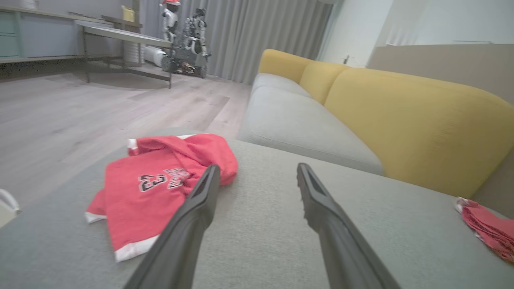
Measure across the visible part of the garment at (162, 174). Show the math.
Physical size: about 21.1 cm
Edges: (107, 221), (212, 134)
Size in pixels = sqrt((212 - 107)^2 + (221 - 134)^2) = 136 px
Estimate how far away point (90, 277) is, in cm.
17.9
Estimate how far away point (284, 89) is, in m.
1.686
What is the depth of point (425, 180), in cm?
67.2
